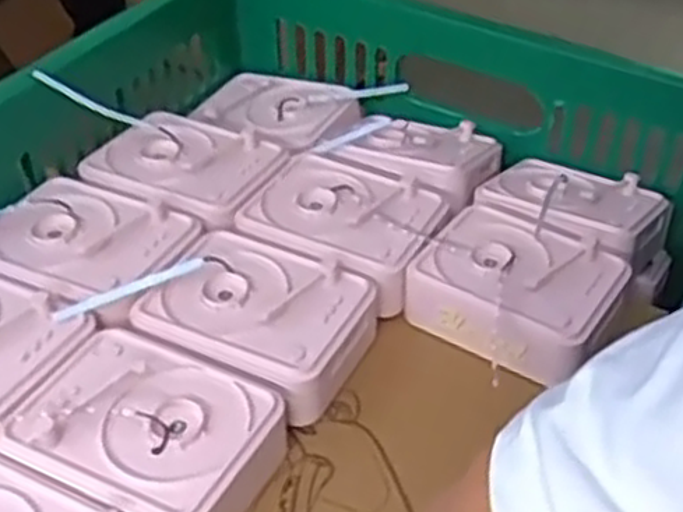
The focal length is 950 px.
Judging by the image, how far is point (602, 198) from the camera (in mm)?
670

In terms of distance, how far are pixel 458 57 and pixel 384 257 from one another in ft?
0.67

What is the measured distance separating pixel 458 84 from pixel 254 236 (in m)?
0.23

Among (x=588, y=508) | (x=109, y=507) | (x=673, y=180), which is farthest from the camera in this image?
(x=673, y=180)

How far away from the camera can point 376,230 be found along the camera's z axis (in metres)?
0.63

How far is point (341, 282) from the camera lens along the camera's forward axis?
0.60 m

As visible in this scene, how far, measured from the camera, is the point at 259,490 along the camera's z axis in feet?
1.76

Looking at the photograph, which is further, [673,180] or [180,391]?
[673,180]

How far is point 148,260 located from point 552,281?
0.26 metres

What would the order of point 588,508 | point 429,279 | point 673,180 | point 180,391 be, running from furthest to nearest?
point 673,180 → point 429,279 → point 180,391 → point 588,508

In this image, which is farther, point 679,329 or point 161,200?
point 161,200

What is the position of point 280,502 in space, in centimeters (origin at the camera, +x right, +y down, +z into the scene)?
(-3.2, 13.2, 52.9)

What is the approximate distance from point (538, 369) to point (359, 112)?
0.30 meters

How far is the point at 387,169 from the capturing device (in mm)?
701

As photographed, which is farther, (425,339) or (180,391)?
(425,339)

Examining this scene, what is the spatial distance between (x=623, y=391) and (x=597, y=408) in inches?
0.43

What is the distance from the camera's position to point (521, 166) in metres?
0.73

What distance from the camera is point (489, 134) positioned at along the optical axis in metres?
0.77

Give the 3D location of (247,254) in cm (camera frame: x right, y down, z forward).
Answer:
(-5.8, -0.1, 62.1)

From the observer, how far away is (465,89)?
752 millimetres

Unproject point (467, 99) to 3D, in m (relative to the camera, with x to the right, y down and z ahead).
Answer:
(0.102, -0.127, 0.760)

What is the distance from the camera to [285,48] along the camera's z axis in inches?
32.03
